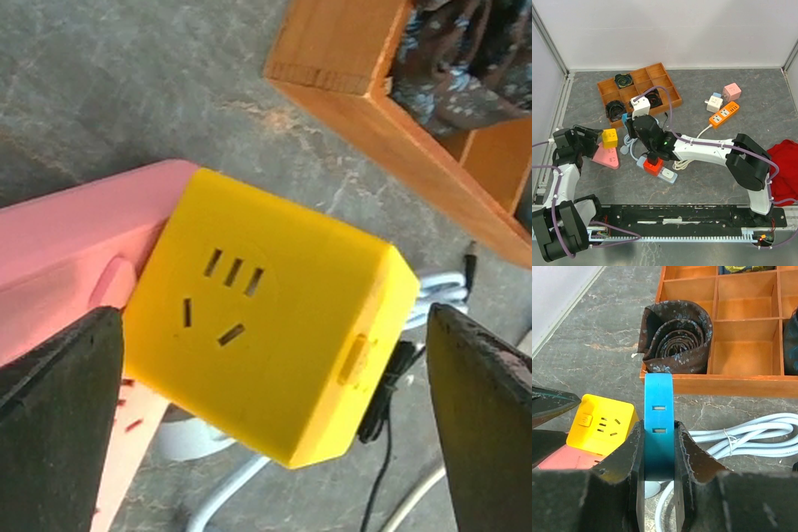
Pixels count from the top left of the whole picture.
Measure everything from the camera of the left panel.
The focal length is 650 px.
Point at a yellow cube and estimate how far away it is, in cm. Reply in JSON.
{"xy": [270, 311], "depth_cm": 15.9}
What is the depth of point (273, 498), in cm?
34.4
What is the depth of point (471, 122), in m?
0.266
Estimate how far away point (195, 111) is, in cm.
22.4
